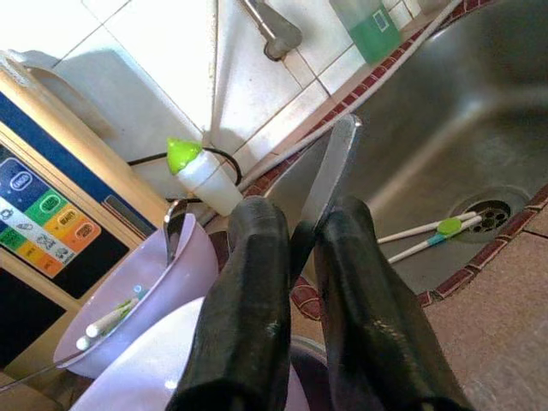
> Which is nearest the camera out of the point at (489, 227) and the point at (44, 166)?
The point at (44, 166) is nearer.
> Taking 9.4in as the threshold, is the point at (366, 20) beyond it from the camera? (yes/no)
yes
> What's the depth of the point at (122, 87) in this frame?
It's about 18.3in away.
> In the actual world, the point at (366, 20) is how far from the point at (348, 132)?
Estimated: 19.2in.
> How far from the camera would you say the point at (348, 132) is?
Roughly 3.3in.
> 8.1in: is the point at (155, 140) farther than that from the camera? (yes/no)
yes
